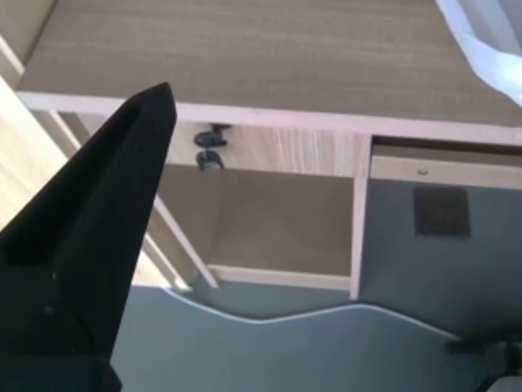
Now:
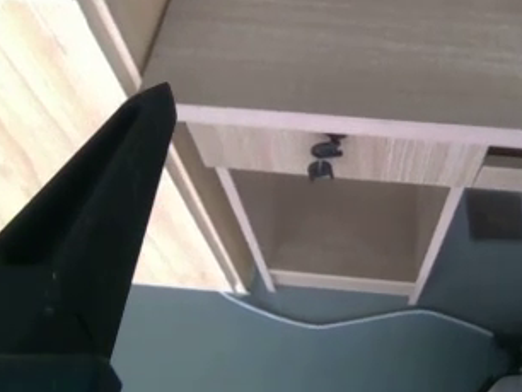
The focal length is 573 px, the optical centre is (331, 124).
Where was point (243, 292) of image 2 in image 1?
[184, 288]
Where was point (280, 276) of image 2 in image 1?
[222, 272]
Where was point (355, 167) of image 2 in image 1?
[249, 158]
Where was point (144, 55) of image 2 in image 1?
[28, 47]
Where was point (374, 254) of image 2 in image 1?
[312, 249]
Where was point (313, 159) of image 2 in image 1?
[198, 149]
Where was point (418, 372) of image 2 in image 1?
[357, 365]
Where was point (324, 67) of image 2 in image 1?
[205, 57]
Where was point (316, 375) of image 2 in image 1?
[255, 370]
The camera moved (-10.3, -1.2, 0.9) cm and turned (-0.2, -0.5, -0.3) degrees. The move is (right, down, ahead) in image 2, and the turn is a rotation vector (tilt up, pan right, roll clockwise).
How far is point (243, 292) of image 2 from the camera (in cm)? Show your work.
In image 1: (184, 288)
Lens distortion: small
With the camera's turn undone = (184, 288) rotated by (0.2, 0.5, 0.3) degrees = (189, 285)
Disparity in x = 189 - 243 = -54 px
Pixels from centre = 189 - 331 = -142 px
Depth = (focal length × move right - pixels from centre × move ahead) / disparity = (573 × (-10.3) - (-142) × 0.9) / (-54) = (-5901.9 - (-127.8)) / (-54) = -5774.1 / (-54) = 106.9 cm
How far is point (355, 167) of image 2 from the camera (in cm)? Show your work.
In image 1: (249, 158)
Lens distortion: small
With the camera's turn undone = (249, 158) rotated by (0.2, 0.5, 0.3) degrees = (254, 156)
Disparity in x = 254 - 355 = -101 px
Pixels from centre = 254 - 331 = -77 px
Depth = (focal length × move right - pixels from centre × move ahead) / disparity = (573 × (-10.3) - (-77) × 0.9) / (-101) = (-5901.9 - (-69.3)) / (-101) = -5832.6 / (-101) = 57.7 cm
